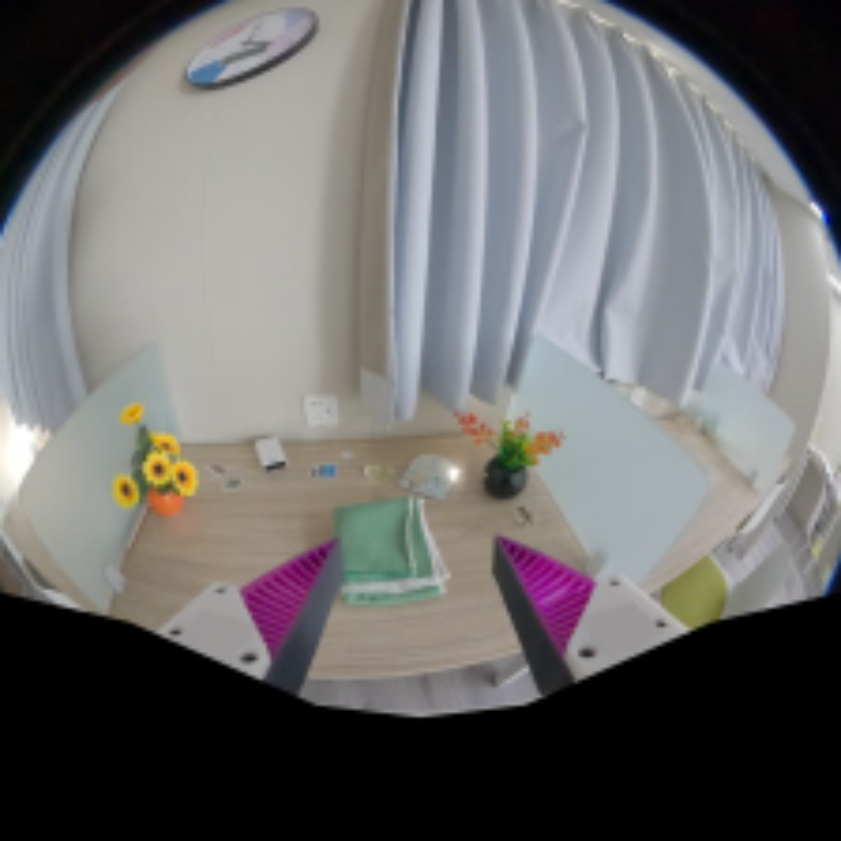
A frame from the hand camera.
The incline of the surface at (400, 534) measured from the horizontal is 3°.
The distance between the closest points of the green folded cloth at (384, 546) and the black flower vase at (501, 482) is 18.4 cm.
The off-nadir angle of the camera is 58°.
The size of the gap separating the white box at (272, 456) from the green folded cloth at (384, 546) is 22.7 cm.
